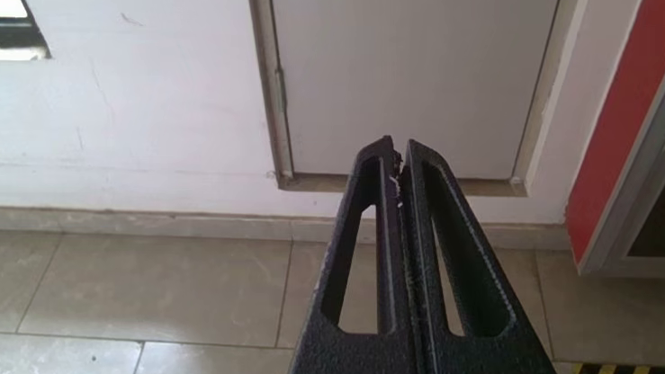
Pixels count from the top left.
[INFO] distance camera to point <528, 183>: 4.2 feet.
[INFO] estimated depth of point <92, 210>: 4.8 feet.
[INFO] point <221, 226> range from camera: 4.8 feet.
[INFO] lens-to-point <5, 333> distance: 4.4 feet.
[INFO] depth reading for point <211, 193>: 4.6 feet.
